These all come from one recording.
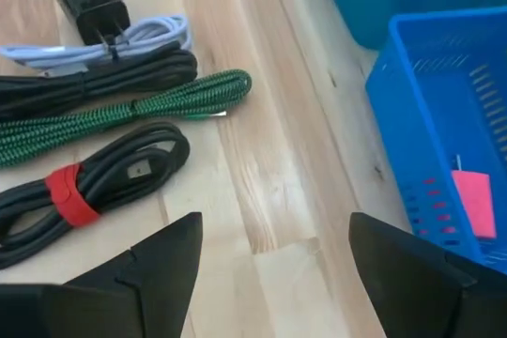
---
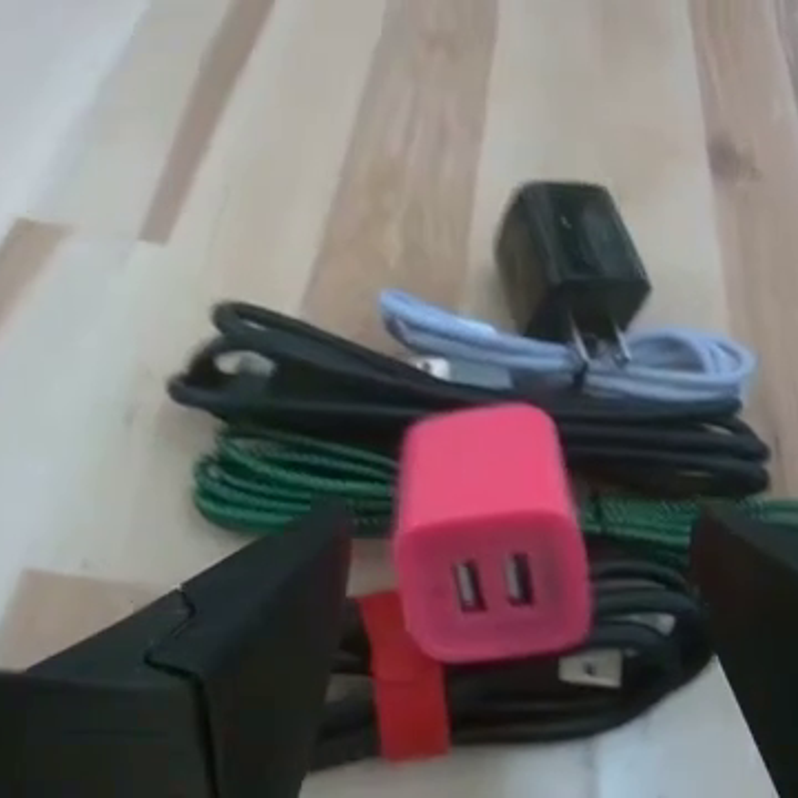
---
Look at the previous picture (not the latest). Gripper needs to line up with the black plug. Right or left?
left
